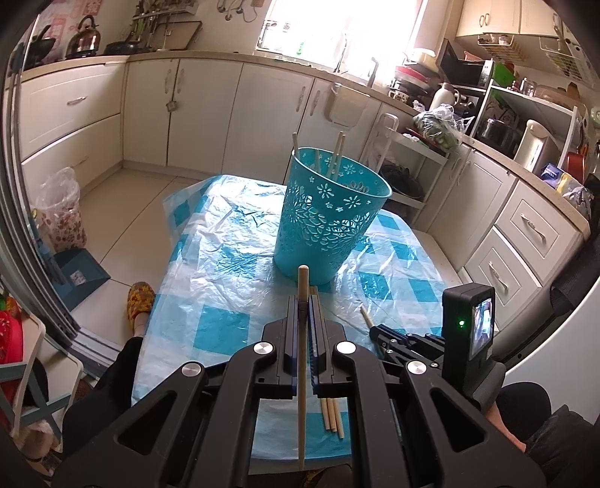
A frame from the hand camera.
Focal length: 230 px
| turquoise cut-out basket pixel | (330, 222) |
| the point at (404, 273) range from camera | 16.1 inches. |
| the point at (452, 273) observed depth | 31.4 inches. |
